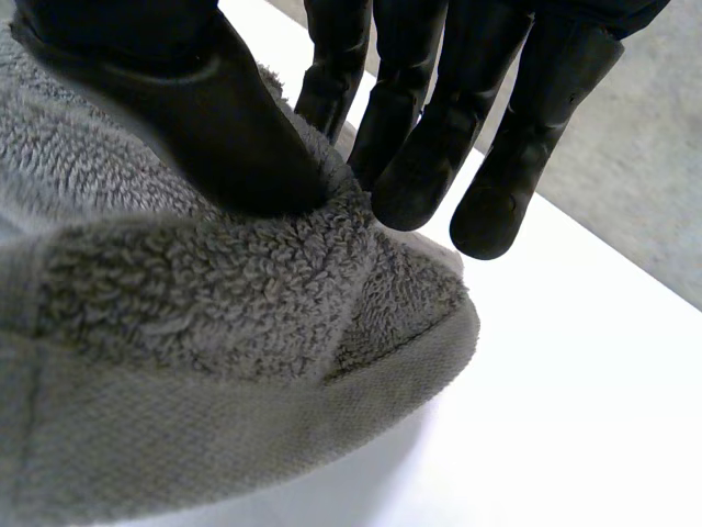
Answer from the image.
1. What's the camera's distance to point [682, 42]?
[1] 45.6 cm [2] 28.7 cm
[1]
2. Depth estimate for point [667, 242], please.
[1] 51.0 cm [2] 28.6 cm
[1]
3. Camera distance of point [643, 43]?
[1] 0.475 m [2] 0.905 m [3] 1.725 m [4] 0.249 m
[1]
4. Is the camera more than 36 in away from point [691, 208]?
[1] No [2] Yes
[1]
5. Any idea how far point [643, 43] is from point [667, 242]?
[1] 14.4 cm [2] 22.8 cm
[2]
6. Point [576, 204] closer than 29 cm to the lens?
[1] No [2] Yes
[1]
